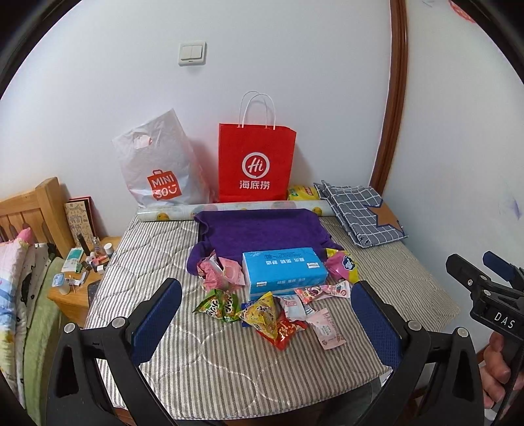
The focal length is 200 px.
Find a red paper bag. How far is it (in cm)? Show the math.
Position in the image: (255, 156)
Edges: (218, 157), (292, 157)
Size in pixels = 292 - 218 = 74 px
Physical size ≈ 22.6 cm
Depth = focal length * physical size / size in pixels = 200 * 22.6 / 74 = 61.1 cm
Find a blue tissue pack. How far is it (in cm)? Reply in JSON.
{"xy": [275, 271], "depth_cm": 36.5}
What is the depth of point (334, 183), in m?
0.828
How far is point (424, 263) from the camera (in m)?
0.595
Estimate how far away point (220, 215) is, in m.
0.579
